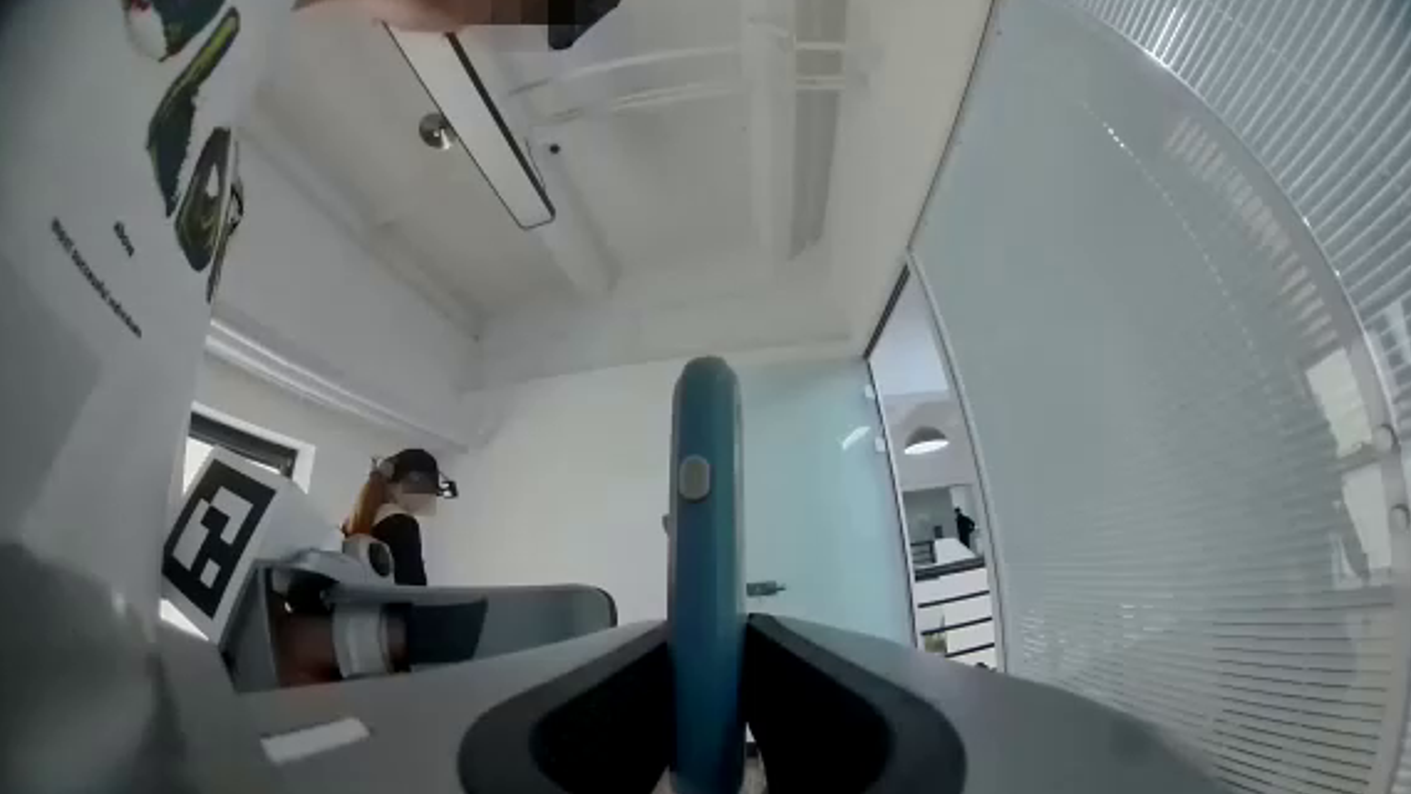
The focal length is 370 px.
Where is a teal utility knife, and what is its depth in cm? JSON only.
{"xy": [705, 557], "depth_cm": 8.7}
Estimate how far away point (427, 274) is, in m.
2.410
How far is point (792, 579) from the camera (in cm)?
203.7
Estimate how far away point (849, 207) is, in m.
2.140
